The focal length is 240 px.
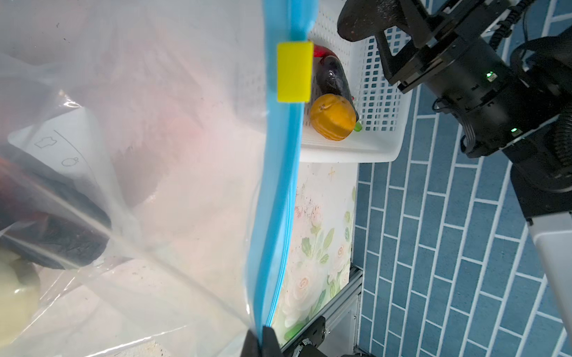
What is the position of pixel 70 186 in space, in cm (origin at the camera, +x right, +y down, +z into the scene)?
(-18.4, 0.6, 18.1)

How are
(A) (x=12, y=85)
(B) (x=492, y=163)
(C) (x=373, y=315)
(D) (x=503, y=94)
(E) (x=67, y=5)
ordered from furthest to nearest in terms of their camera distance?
(C) (x=373, y=315)
(B) (x=492, y=163)
(D) (x=503, y=94)
(E) (x=67, y=5)
(A) (x=12, y=85)

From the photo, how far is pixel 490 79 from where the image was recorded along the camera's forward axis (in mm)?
248

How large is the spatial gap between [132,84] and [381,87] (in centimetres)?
41.7

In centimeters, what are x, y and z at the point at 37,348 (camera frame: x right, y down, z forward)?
(-22.1, 14.0, 17.2)

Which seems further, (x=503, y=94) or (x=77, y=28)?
(x=503, y=94)

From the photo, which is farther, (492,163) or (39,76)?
(492,163)

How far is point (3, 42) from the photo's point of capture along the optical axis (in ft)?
0.498

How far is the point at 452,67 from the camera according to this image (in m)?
0.250

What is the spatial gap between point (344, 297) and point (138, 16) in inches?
27.37

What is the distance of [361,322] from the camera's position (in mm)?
767

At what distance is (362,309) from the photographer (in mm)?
755

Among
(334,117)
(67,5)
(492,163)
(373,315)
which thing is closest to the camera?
(67,5)

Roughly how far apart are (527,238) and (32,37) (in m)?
0.743

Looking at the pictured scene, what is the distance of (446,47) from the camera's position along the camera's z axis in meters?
0.231

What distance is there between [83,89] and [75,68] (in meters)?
0.015

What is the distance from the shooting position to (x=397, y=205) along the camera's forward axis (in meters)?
0.638

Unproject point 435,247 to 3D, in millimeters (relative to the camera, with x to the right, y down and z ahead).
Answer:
(349, 158, 593)

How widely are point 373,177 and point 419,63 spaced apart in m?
0.437

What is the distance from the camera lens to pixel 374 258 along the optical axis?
70.0 cm

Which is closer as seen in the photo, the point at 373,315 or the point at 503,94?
the point at 503,94

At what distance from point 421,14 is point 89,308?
0.394 meters

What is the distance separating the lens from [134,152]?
0.220 m
